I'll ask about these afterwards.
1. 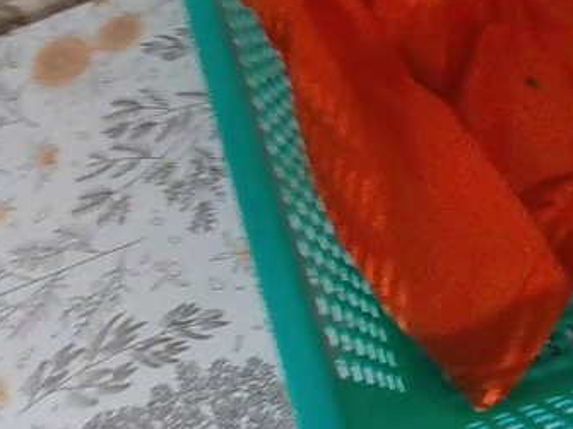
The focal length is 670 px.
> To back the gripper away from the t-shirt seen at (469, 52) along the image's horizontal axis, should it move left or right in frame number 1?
left
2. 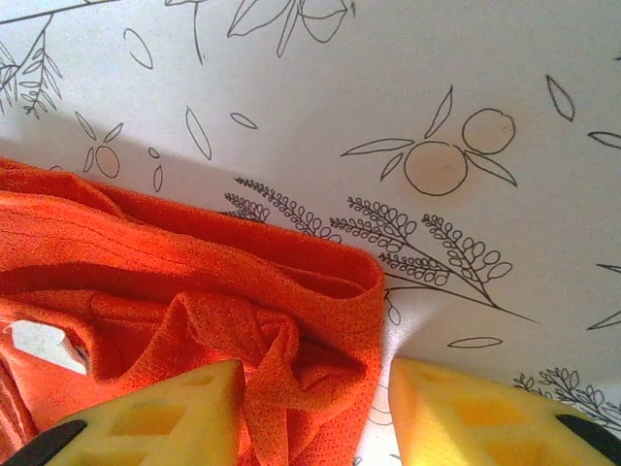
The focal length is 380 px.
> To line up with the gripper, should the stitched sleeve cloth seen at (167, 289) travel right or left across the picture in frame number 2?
right
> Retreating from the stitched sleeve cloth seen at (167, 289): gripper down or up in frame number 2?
down
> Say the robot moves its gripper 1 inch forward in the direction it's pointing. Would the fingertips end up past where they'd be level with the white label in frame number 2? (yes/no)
Yes.
